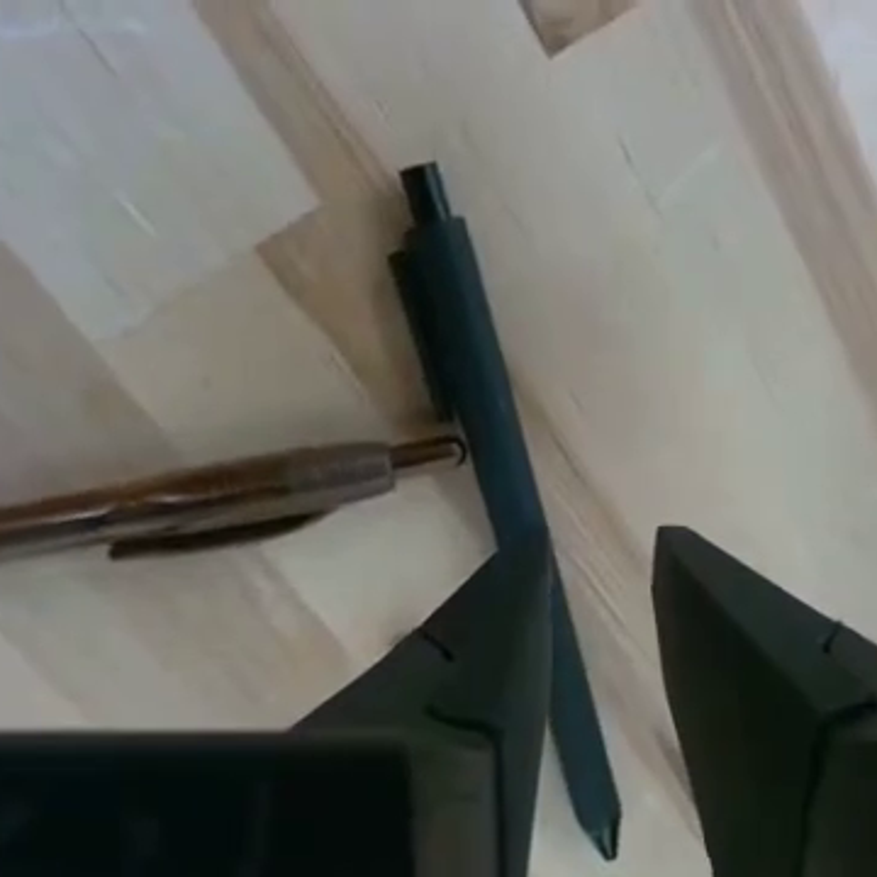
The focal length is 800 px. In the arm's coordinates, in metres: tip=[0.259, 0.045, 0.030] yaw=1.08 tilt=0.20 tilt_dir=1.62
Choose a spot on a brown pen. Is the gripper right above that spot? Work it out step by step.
Brown pen: pixel (110, 517)
Going straight down, the gripper lands at: (561, 473)
Gap right in the image ≈ -0.079 m
Gap up in the image ≈ -0.001 m
Image right, in the arm's axes = (cos(yaw), sin(yaw)) = (cos(1.08), sin(1.08)) = (0.471, 0.882)
Image up, in the arm's axes = (-sin(yaw), cos(yaw)) = (-0.882, 0.471)
Move = gap right × image right + gap up × image up = -0.079 × (0.471, 0.882) + (-0.001) × (-0.882, 0.471) = (-0.036, -0.070) m
Target = tip + move = (0.259, 0.045) + (-0.036, -0.070) = (0.223, -0.025) m
Length of the move = √((-0.036)² + (-0.070)²) = 0.079 m
Lined up (within 0.02 m)? 0.079 ≥ 0.02, so no
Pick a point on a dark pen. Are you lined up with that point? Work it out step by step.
Dark pen: pixel (498, 464)
Going straight down, the gripper lands at: (561, 473)
Gap right in the image ≈ -0.013 m
Gap up in the image ≈ 0.003 m
Image right, in the arm's axes = (cos(yaw), sin(yaw)) = (cos(1.08), sin(1.08)) = (0.471, 0.882)
Image up, in the arm's axes = (-sin(yaw), cos(yaw)) = (-0.882, 0.471)
Move = gap right × image right + gap up × image up = -0.013 × (0.471, 0.882) + 0.003 × (-0.882, 0.471) = (-0.009, -0.010) m
Target = tip + move = (0.259, 0.045) + (-0.009, -0.010) = (0.250, 0.035) m
Length of the move = √((-0.009)² + (-0.010)²) = 0.013 m
Lined up (within 0.02 m)? 0.013 < 0.02, so yes
